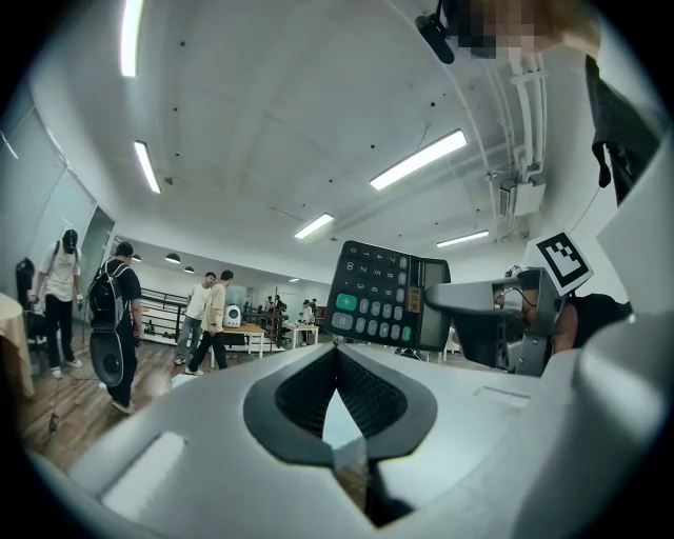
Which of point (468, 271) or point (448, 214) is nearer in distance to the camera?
point (448, 214)

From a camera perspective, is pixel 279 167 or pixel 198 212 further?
pixel 198 212

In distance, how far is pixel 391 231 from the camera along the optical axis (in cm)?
410.0

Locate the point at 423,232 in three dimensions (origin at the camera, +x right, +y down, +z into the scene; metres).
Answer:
(2.324, -0.936, 3.926)

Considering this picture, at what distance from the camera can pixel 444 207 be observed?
2961mm

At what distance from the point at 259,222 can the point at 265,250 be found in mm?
772

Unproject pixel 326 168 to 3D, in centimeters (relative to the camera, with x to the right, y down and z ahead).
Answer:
(-18.8, -170.8, 250.5)

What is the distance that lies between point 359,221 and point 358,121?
239.0 centimetres

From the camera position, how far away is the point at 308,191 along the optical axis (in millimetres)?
3048

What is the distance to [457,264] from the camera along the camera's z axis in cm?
414.6

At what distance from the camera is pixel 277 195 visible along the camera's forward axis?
10.402 feet

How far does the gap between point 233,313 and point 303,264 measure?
2541 mm

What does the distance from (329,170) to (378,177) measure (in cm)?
121.5

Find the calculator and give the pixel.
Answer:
(382, 295)

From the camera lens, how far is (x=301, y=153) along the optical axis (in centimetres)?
220.0

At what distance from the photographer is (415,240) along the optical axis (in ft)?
14.286

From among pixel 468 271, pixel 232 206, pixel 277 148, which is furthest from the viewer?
pixel 468 271

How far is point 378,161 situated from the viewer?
2.277 metres
